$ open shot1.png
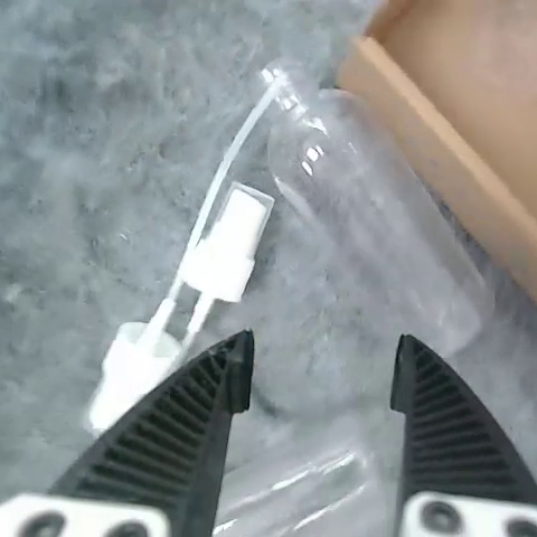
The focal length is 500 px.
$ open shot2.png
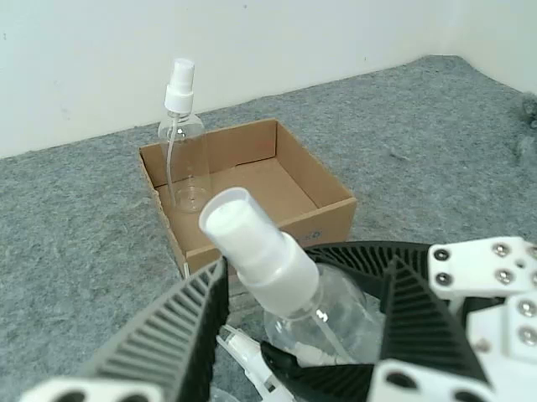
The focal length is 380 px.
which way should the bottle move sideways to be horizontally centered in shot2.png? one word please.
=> right
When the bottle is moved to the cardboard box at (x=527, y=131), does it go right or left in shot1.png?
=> right
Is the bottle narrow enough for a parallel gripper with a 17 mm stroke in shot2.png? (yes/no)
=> no
